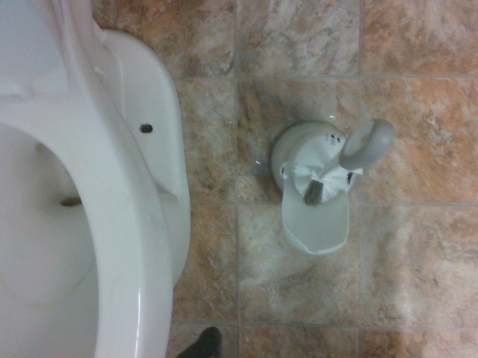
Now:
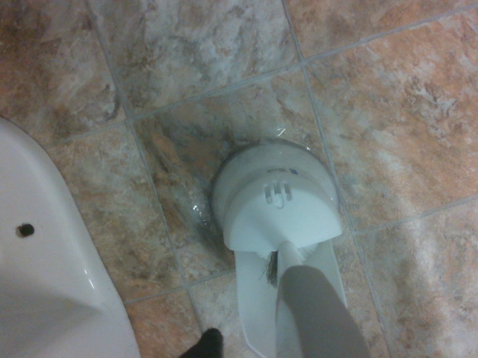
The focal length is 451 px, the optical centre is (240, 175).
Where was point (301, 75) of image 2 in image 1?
[358, 86]
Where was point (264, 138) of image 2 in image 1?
[320, 119]
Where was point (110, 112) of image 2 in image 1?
[224, 70]
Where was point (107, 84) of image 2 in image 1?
[229, 51]
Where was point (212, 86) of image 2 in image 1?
[297, 75]
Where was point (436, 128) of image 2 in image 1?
[435, 149]
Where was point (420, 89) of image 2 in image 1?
[431, 120]
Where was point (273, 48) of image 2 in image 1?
[345, 63]
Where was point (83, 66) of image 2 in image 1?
[218, 35]
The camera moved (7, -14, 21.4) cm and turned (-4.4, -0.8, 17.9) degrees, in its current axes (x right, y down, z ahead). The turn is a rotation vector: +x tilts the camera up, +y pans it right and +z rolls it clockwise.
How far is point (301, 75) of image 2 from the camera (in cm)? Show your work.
Same point in image 1: (358, 86)
Lens distortion: small
With the camera's turn undone = (358, 86) rotated by (4.4, 0.8, -17.9) degrees = (328, 16)
Disparity in y = 16 - 75 = -59 px
Pixels from centre = 16 - 175 = -159 px
Depth = (focal length * move down - pixels from centre * move ahead) / disparity = (451 * (-14) - (-159) * 21.4) / (-59) = (-6314 - (-3402.6)) / (-59) = -2911.4 / (-59) = 49.3 cm
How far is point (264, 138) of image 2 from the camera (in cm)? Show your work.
Same point in image 1: (320, 119)
Lens distortion: small
With the camera's turn undone = (320, 119) rotated by (4.4, 0.8, -17.9) degrees = (301, 60)
Disparity in y = 60 - 138 = -78 px
Pixels from centre = 60 - 175 = -115 px
Depth = (focal length * move down - pixels from centre * move ahead) / disparity = (451 * (-14) - (-115) * 21.4) / (-78) = (-6314 - (-2461)) / (-78) = -3853 / (-78) = 49.4 cm
